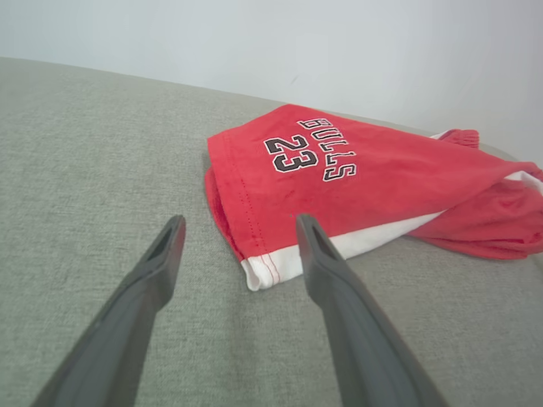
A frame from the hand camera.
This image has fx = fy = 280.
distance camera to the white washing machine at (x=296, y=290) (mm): no white washing machine visible
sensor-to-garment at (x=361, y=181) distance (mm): 211
